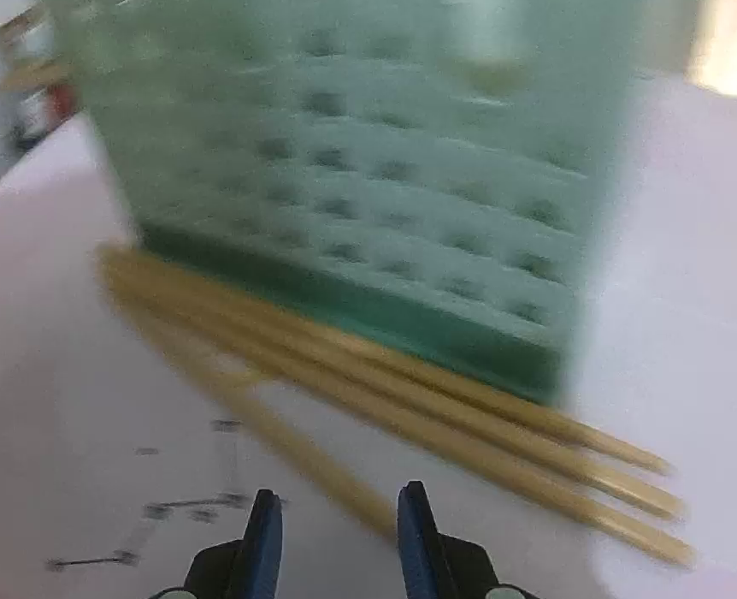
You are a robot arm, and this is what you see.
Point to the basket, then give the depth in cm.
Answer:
(342, 154), 13.5 cm
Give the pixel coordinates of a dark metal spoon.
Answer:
I don't see a dark metal spoon.
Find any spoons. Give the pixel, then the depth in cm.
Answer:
I'd need a view that shows the spoons, and this one doesn't.
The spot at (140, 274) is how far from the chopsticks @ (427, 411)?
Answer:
approx 13.5 cm
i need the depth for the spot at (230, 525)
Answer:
The spot at (230, 525) sits about 13.6 cm away.
